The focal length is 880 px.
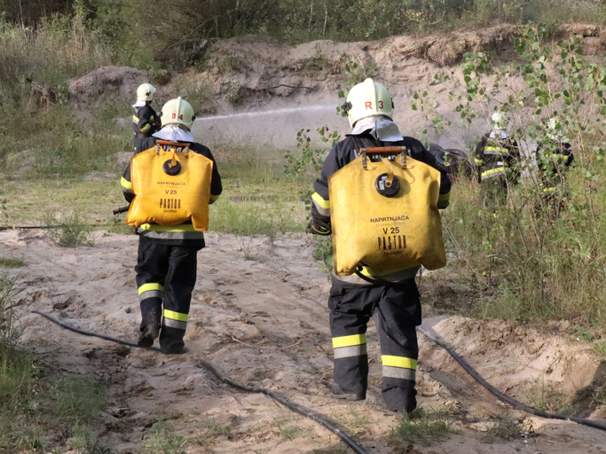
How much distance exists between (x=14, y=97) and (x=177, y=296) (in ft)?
45.1

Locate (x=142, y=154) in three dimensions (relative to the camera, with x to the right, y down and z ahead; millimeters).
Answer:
(-1098, -496, 6109)

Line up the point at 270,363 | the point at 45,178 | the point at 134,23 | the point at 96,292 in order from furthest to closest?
the point at 134,23
the point at 45,178
the point at 96,292
the point at 270,363

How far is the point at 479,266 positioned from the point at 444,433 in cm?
353

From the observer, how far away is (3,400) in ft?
16.2

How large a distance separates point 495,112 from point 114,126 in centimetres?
1121

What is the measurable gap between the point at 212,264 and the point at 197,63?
12.8 metres

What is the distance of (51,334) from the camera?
650 cm

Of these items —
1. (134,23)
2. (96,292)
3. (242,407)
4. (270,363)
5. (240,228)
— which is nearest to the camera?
(242,407)

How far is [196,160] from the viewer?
243 inches

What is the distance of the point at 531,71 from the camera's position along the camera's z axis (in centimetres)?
660

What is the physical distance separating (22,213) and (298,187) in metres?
4.53

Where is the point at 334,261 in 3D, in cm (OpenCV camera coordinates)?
(18, 19, 493)

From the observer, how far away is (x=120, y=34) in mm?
22111

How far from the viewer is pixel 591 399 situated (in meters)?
5.56

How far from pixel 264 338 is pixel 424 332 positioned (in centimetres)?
124

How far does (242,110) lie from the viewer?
2000 cm

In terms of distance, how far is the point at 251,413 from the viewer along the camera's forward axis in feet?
16.9

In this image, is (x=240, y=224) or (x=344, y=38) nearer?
(x=240, y=224)

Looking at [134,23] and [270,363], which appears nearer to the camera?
[270,363]

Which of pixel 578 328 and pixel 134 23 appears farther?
pixel 134 23

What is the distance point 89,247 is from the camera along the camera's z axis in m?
9.45

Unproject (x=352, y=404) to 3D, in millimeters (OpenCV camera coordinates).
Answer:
(298, 1063, 5282)
